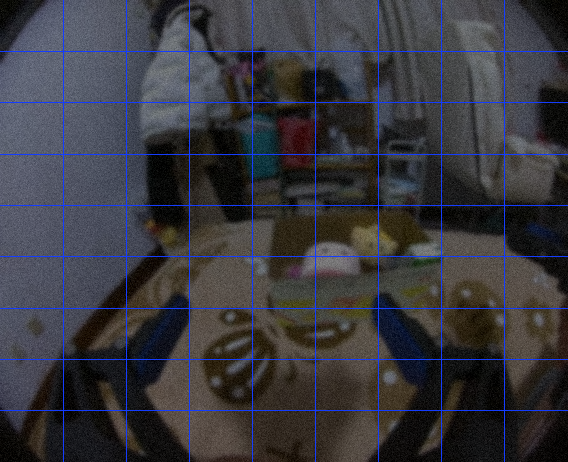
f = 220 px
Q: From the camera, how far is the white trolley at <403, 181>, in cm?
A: 92.4
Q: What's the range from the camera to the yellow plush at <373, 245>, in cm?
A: 33.8
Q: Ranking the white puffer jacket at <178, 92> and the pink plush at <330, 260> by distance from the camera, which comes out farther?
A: white puffer jacket
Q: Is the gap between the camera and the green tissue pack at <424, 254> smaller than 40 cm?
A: yes
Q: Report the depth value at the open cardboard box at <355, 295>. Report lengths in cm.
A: 26.7
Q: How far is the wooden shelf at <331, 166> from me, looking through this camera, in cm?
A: 103.8
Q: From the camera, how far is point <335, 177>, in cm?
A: 114.0
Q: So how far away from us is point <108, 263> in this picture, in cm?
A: 88.3
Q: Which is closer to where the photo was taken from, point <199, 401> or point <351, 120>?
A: point <199, 401>
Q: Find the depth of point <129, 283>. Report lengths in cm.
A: 100.5
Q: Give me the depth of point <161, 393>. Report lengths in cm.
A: 21.5
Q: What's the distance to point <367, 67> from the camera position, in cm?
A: 74.6
